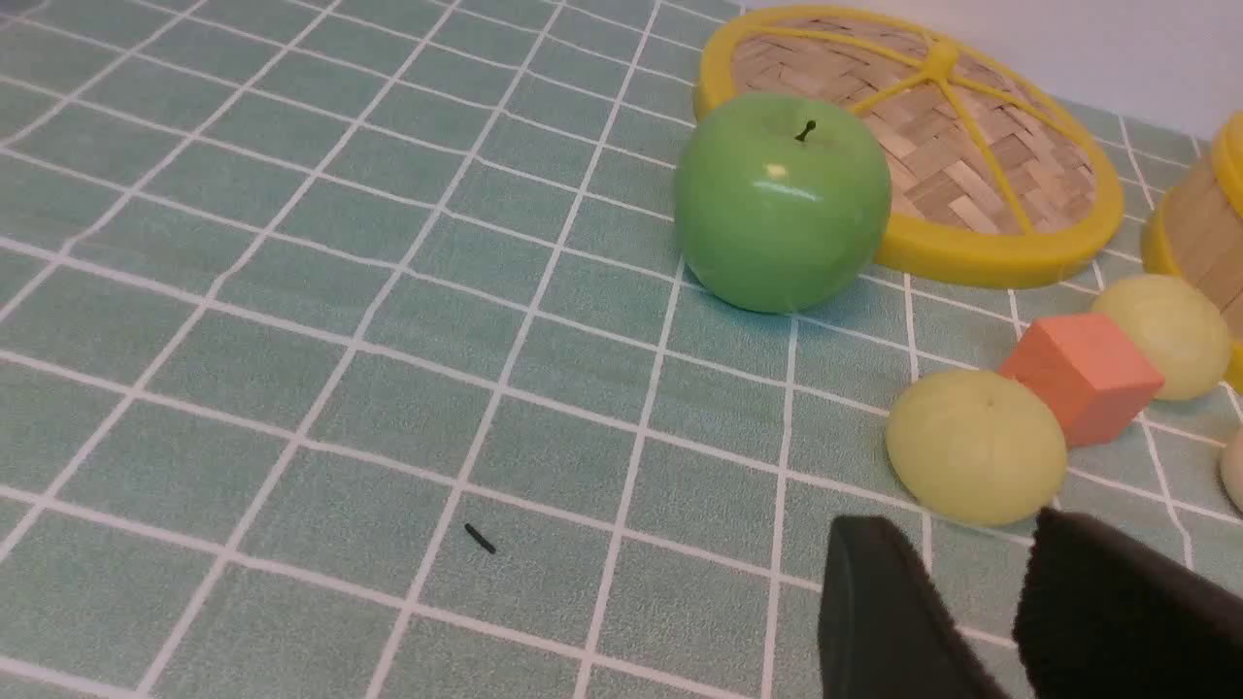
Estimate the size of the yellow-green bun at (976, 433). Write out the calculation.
Real size: about 4.8 cm
Edges: (976, 371), (976, 523)
Apparent size = 523 - 371 = 152 px
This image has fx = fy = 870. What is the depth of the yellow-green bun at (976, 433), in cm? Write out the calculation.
Depth = focal length * real size / apparent size = 870 * 4.8 / 152 = 27.5 cm
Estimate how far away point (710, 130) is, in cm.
30.6
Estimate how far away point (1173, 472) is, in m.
0.33
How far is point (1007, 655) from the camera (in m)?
0.26
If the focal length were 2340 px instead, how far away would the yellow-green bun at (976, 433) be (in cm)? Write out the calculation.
Depth = focal length * real size / apparent size = 2340 * 4.8 / 152 = 73.9 cm
